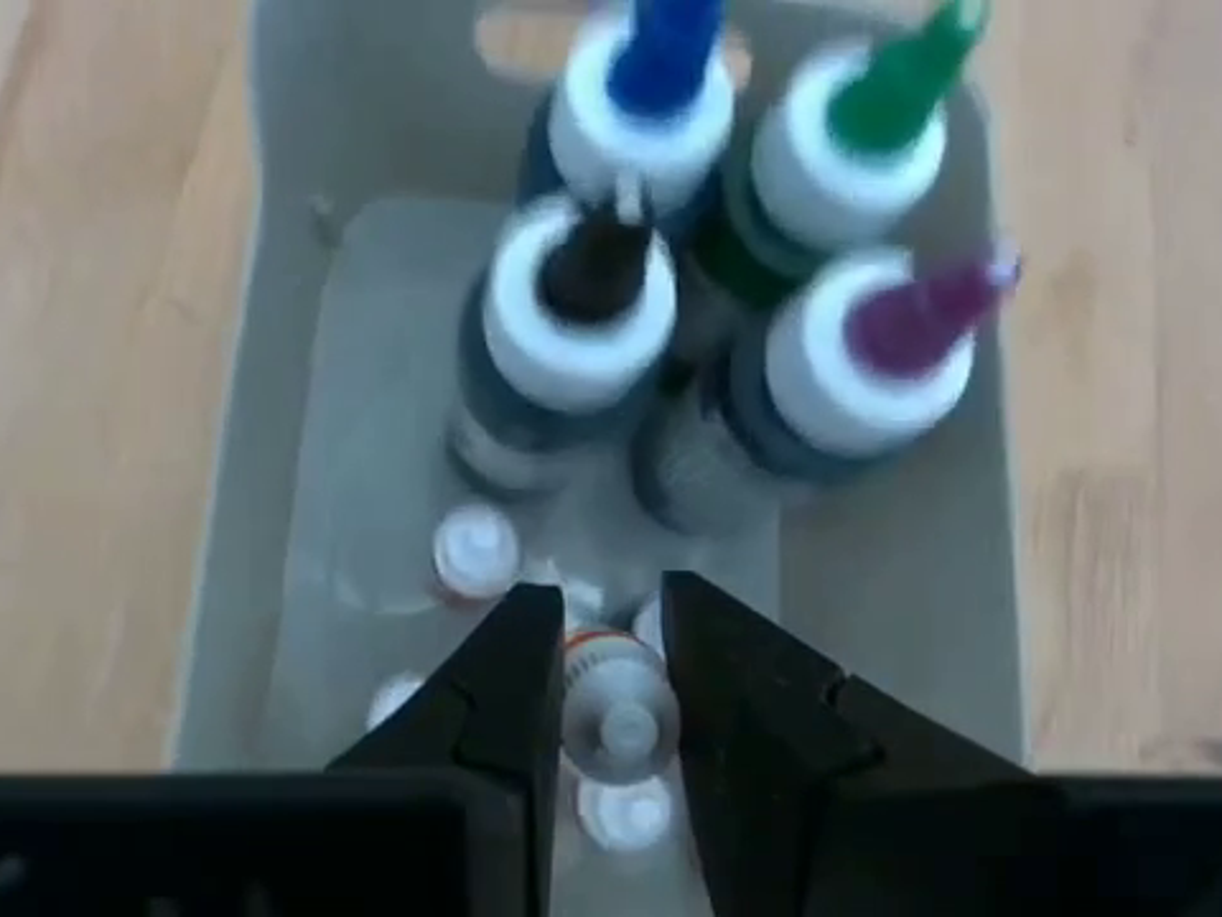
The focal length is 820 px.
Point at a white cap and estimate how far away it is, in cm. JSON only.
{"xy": [479, 543], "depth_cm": 16.7}
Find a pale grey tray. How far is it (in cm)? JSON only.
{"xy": [388, 118], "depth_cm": 20.0}
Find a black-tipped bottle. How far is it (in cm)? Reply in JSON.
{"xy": [568, 309], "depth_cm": 11.4}
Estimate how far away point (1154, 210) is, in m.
0.256
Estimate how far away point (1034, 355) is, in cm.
23.8
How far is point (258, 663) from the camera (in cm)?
18.0
